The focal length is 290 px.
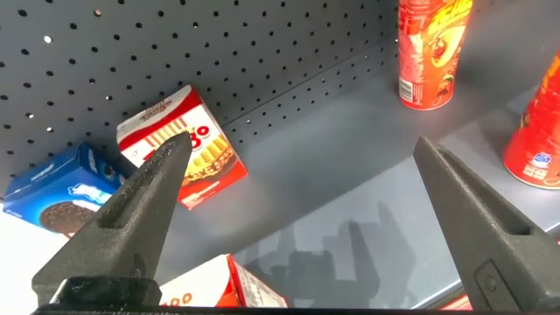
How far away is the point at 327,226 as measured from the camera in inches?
12.53

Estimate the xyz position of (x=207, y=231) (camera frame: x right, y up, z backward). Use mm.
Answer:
(-91, -86, -348)

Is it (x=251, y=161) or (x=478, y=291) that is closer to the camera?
(x=478, y=291)

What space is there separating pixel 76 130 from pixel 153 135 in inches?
3.59

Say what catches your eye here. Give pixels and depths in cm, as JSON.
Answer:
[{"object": "canisters", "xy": [429, 52], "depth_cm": 31.4}, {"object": "red wafer box", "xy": [210, 166], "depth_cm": 33.6}]

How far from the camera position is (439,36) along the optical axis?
0.30 metres

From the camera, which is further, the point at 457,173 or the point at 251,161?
the point at 251,161

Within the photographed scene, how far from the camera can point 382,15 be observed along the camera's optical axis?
0.38 m

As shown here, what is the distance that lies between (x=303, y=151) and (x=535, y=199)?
0.25 meters

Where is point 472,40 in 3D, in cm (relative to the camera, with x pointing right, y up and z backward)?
(29.1, 18.3, -44.7)

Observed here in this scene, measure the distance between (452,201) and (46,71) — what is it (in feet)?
1.06

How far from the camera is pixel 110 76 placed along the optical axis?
0.28 meters

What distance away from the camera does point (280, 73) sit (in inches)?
14.25

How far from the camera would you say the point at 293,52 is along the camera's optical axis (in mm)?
352

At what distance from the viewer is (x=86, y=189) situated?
0.29 metres

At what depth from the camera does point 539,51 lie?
398 mm

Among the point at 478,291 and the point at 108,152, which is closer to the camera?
the point at 478,291

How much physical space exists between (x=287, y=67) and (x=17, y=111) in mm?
278
